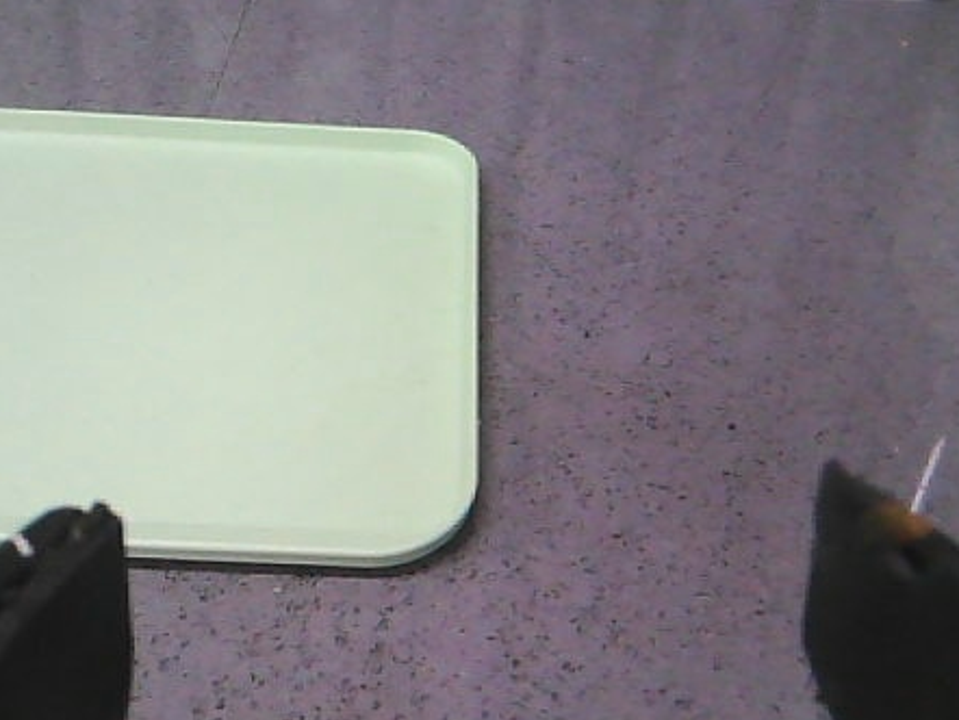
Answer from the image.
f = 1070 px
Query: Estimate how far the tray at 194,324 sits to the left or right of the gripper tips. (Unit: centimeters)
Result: 10.3 cm left
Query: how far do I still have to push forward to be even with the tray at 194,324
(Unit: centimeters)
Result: about 29.5 cm
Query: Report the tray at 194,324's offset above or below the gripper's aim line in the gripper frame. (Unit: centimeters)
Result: 9.4 cm down
